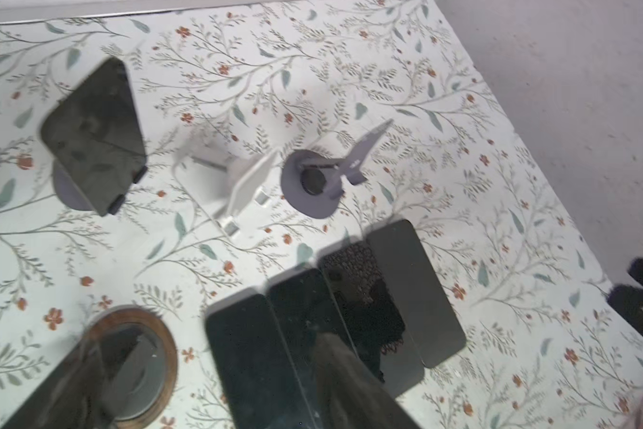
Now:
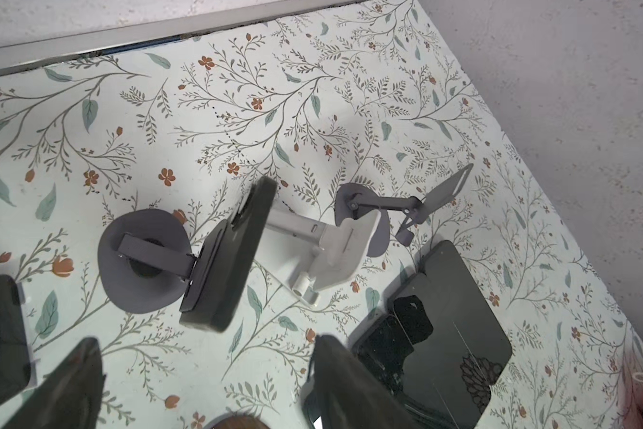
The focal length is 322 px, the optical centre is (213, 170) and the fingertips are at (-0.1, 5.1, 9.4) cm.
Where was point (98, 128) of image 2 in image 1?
[77, 69]
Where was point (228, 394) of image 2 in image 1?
[137, 291]
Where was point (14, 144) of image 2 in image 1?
[10, 71]
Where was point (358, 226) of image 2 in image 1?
[261, 157]
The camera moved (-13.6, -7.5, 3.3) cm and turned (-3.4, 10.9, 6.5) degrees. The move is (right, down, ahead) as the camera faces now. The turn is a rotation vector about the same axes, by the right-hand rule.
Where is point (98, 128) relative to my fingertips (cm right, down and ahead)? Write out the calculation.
Match in image 1: (77, 69)
Lens distortion: small
Without the rotation = (77, 69) rotated by (3.4, -10.9, -6.5) degrees = (-20, 57)
Parallax in x = -20 - 98 = -118 px
Pixels from centre = -20 - 213 = -233 px
Depth = (focal length · move right - pixels from centre · move ahead) / parallax = (322 · (-13.6) - (-233) · 3.3) / (-118) = (-4379.2 - (-768.9)) / (-118) = -3610.3 / (-118) = 30.6 cm
Right of the camera ≈ -10.8 cm
Down from the camera ≈ -3.8 cm
Offset = (right, down, depth) - fingertips = (-10.8, -3.8, 30.6) - (-0.1, 5.1, 9.4) = (-10.7, -8.9, 21.2) cm
Is that point where the fingertips would close? no
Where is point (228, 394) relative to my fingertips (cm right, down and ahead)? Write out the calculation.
Match in image 1: (137, 291)
Lens distortion: small
Without the rotation = (137, 291) rotated by (3.4, -10.9, -6.5) degrees = (85, 288)
Parallax in x = 85 - 228 = -143 px
Pixels from centre = 85 - 213 = -128 px
Depth = (focal length · move right - pixels from centre · move ahead) / parallax = (322 · (-13.6) - (-128) · 3.3) / (-143) = (-4379.2 - (-422.4)) / (-143) = -3956.8 / (-143) = 27.7 cm
Right of the camera ≈ 1.4 cm
Down from the camera ≈ 18.1 cm
Offset = (right, down, depth) - fingertips = (1.4, 18.1, 27.7) - (-0.1, 5.1, 9.4) = (1.5, 13.0, 18.3) cm
Is that point where the fingertips would close? no
